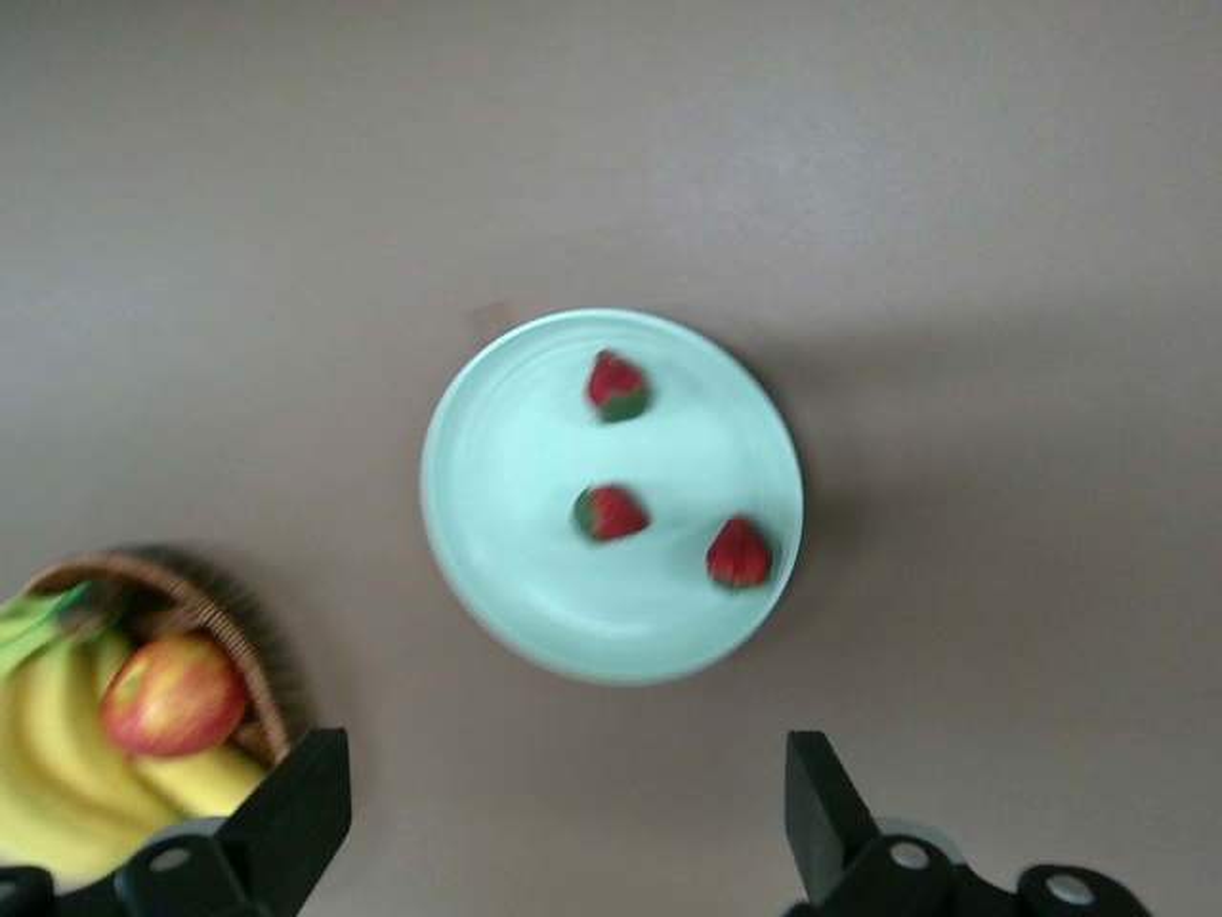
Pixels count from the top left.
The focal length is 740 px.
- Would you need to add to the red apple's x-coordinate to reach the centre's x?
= yes
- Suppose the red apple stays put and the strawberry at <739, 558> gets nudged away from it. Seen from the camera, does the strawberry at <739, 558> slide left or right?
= right
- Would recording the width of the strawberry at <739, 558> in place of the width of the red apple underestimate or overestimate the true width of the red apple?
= underestimate
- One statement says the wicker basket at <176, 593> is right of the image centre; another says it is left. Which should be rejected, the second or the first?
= the first
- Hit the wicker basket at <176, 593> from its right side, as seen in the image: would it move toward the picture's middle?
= no
